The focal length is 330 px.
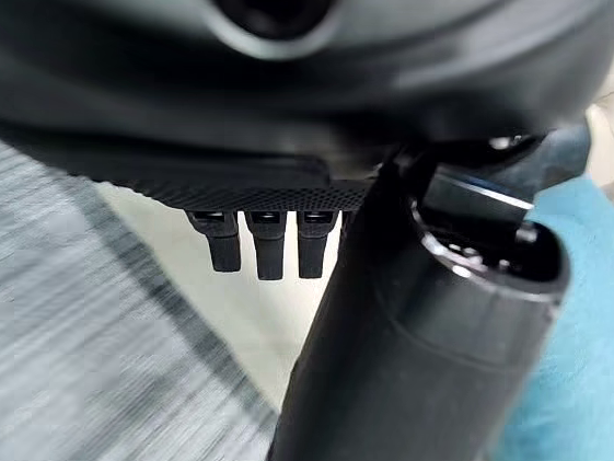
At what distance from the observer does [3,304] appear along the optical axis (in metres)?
0.484

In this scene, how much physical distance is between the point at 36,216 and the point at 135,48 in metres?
0.624

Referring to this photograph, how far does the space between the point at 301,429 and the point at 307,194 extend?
0.056m

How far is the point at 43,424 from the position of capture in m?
0.477

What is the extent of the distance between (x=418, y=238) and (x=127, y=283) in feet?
1.983

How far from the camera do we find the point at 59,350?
1.650ft

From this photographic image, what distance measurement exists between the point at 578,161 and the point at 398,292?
4.1cm

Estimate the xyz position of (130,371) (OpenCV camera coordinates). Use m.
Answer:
(-0.289, 0.232, 0.539)

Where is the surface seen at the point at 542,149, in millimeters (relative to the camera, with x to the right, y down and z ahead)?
(42, -14, 59)

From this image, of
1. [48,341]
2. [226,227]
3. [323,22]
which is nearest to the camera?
[323,22]

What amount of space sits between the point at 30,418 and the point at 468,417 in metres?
0.644

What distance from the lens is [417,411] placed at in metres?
0.060

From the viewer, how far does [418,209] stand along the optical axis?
0.198 feet

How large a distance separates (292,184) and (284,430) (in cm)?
6.1

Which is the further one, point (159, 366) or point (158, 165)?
point (159, 366)

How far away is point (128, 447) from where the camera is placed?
522 millimetres

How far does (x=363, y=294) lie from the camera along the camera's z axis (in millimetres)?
63

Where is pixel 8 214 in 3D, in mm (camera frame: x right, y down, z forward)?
(-454, -24, 509)

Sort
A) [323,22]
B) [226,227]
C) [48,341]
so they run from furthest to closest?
1. [48,341]
2. [226,227]
3. [323,22]

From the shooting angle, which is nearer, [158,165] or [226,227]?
[158,165]

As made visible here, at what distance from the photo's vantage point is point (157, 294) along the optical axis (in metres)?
0.579

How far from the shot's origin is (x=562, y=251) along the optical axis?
0.198ft
